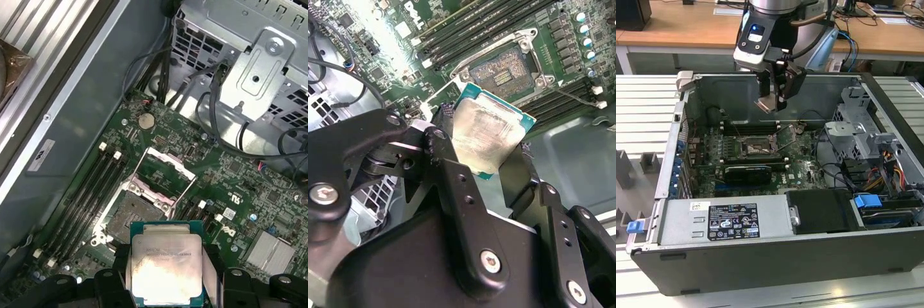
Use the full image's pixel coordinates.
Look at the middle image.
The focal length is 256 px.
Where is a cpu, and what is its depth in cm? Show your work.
Position in the image: (489, 138)
Opposite edges: (452, 116), (513, 150)
Span in pixels = sqrt((513 - 452)**2 + (150 - 116)**2) = 70 px
Physical span ~ 4.2 cm
Distance from the camera = focal length * physical span / span in pixels = 256 * 4.2 / 70 = 15.4 cm
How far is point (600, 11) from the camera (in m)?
0.246
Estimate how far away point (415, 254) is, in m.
0.061
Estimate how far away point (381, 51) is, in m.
0.272
